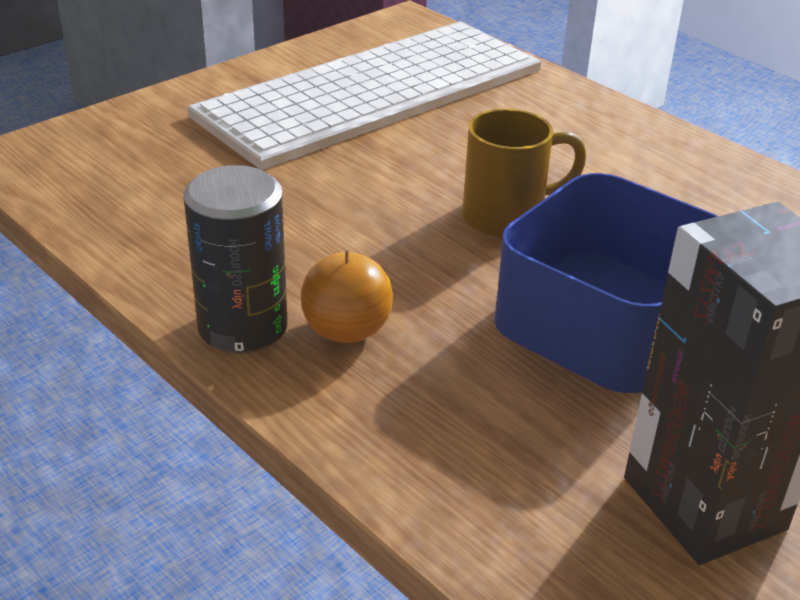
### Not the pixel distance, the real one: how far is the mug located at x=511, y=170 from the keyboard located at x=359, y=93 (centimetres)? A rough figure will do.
27 cm

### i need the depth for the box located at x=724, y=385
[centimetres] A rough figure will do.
58 cm

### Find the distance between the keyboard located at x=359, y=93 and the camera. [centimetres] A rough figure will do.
108 cm

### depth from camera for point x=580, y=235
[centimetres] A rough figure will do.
88 cm

